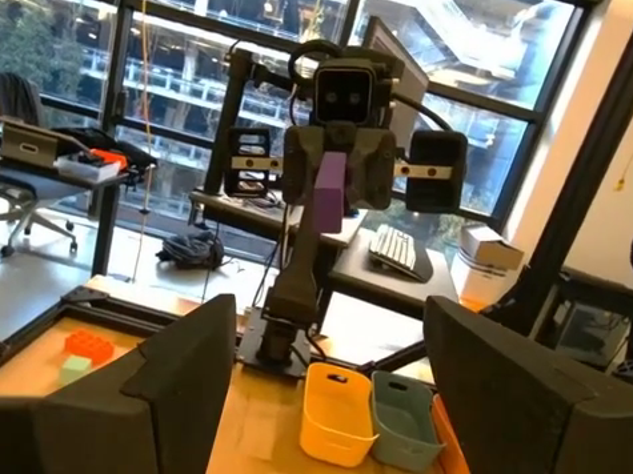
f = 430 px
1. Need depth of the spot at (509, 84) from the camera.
3.49 metres
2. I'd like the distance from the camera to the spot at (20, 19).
3.12 metres
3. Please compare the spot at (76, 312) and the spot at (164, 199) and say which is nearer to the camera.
the spot at (76, 312)
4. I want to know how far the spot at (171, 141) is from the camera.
3.39 metres
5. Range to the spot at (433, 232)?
3.69 metres
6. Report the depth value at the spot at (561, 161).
3.27 metres
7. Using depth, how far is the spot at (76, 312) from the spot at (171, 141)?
2.91 metres
